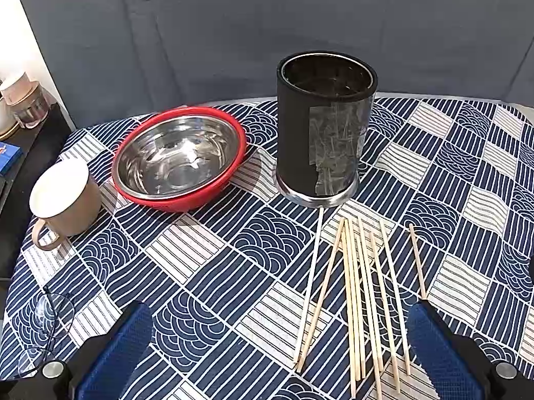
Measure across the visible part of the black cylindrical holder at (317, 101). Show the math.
Real size ≈ 9.7 cm
Edges: (277, 128), (366, 130)
Size in the image = sqrt((366 - 277)^2 + (130 - 128)^2) = 89 px
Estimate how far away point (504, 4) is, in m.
0.369
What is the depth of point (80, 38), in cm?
38.3
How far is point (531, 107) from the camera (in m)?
0.565
